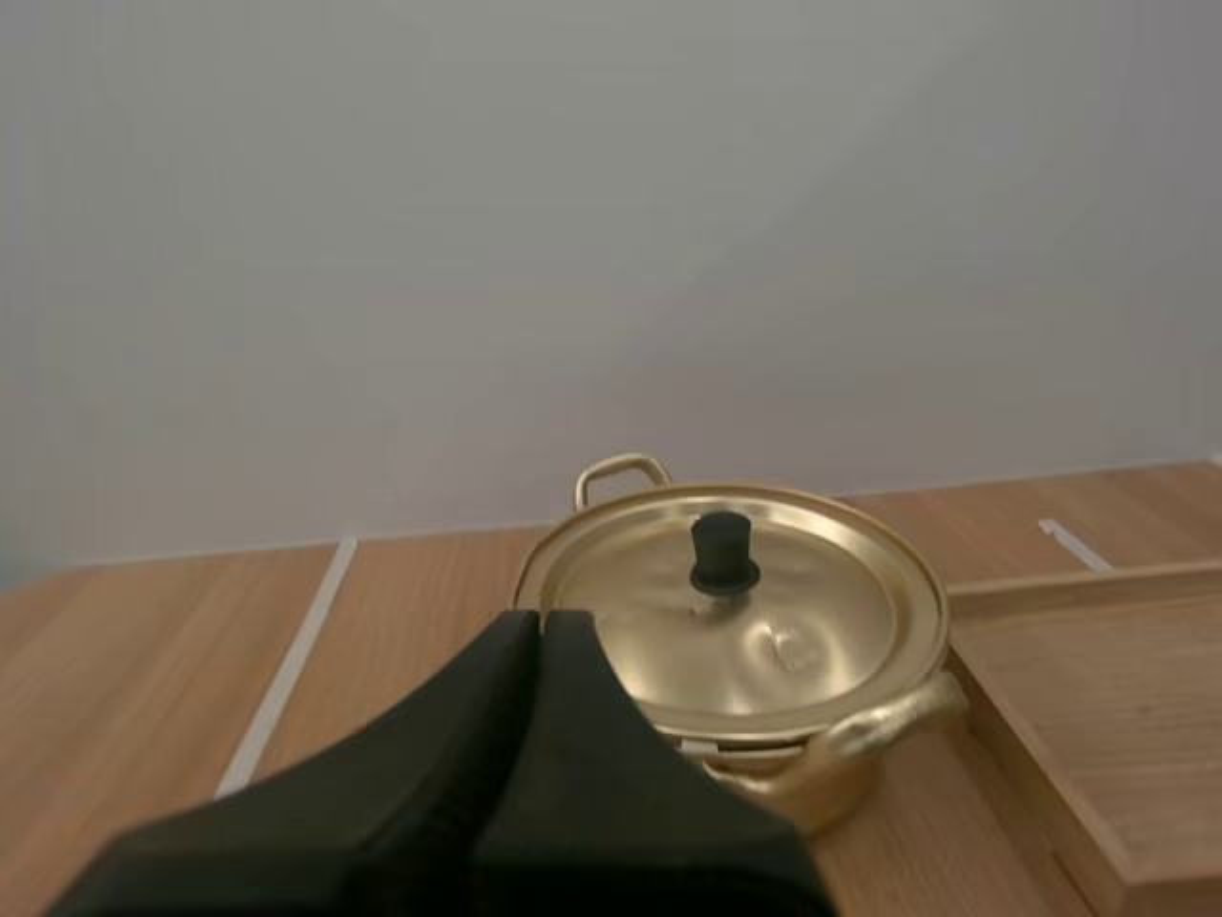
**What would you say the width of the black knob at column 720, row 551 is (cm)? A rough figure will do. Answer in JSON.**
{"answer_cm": 2}

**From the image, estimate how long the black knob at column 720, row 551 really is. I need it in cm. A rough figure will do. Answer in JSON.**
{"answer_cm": 3}

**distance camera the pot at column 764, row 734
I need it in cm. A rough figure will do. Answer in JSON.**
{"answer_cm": 22}

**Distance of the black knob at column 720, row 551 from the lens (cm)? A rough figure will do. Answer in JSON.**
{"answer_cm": 28}

